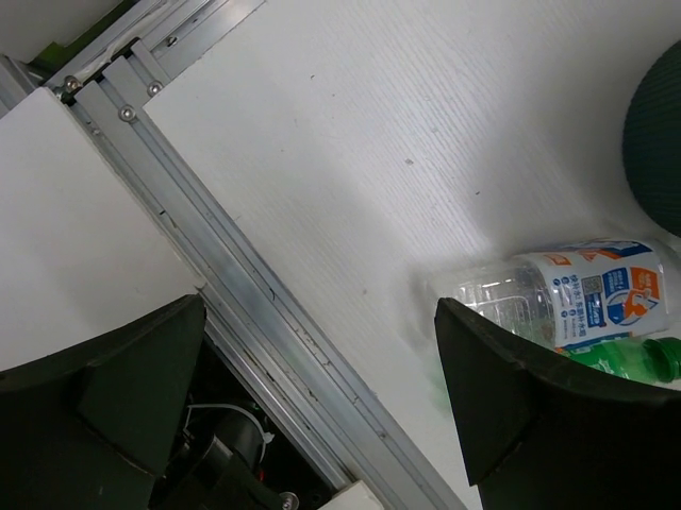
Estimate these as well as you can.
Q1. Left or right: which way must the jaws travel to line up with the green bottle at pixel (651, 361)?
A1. Right

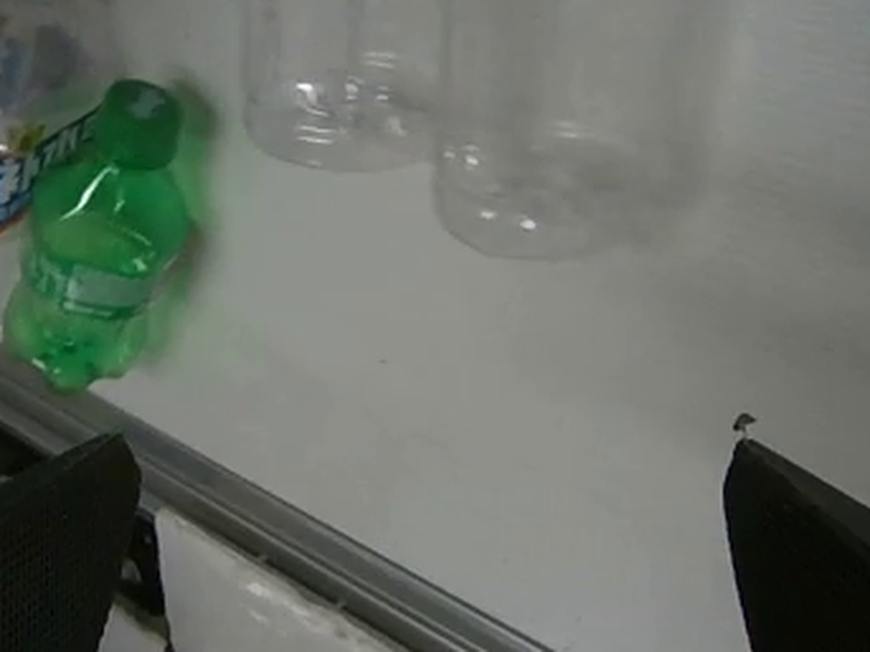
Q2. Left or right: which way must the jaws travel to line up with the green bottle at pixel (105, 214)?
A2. Left

